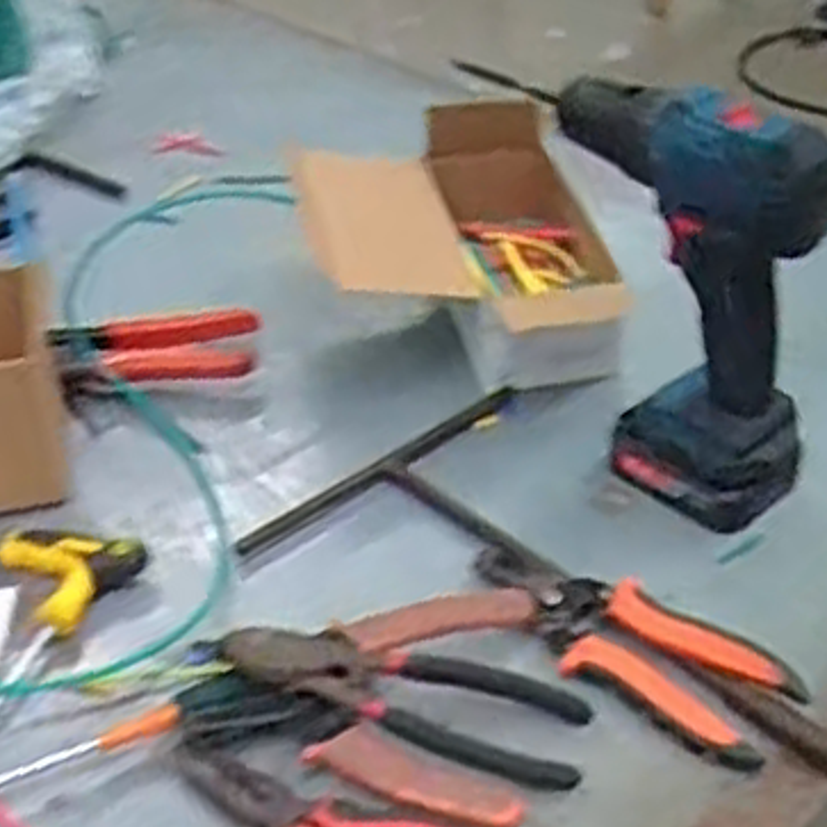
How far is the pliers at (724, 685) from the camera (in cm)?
63.2
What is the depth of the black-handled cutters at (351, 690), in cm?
58.7
